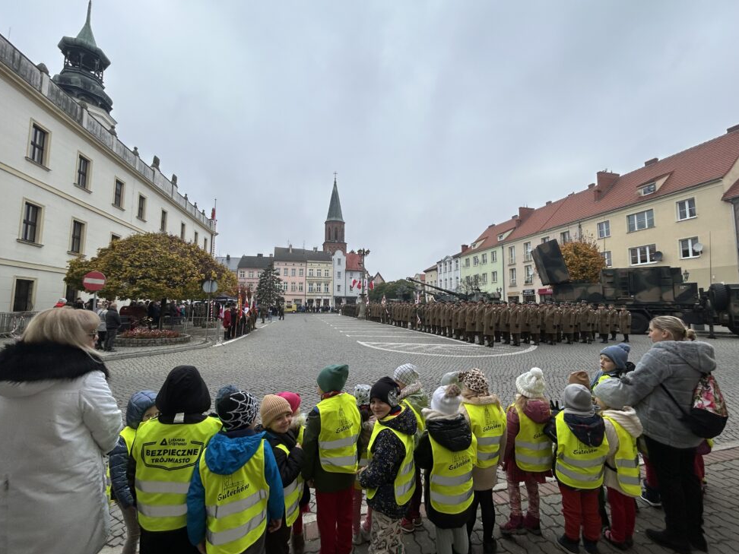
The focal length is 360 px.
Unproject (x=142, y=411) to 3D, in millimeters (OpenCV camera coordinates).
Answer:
(-1533, 911, 2406)

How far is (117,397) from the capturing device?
6.31m

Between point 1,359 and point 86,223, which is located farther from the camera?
point 86,223

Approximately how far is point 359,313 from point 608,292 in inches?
962

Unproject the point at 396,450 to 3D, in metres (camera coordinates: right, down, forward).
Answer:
(0.17, 1.08, 2.21)

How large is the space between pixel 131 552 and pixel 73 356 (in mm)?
1541

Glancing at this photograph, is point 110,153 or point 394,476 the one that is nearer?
point 394,476

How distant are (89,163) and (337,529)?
28.3m

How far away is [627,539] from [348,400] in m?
2.26

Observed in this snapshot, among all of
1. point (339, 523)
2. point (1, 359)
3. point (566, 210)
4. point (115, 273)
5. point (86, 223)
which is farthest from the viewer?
point (566, 210)

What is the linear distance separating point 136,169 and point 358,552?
33.0m

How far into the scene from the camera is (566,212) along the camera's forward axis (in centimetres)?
4083

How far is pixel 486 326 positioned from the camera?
46.9ft

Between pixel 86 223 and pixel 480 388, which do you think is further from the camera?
pixel 86 223

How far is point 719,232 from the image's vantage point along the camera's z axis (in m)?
24.7

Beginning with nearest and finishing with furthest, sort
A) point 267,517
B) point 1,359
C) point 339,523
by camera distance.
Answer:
point 1,359, point 267,517, point 339,523

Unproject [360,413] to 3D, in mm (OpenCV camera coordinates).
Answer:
(-72, 1141, 2964)

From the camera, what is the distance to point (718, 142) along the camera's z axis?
28638mm

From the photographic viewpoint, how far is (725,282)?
935 inches

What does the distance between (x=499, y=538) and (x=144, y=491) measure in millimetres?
2510

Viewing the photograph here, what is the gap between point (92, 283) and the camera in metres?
11.7

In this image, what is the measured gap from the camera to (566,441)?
2.60 metres

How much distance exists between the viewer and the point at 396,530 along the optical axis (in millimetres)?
2224
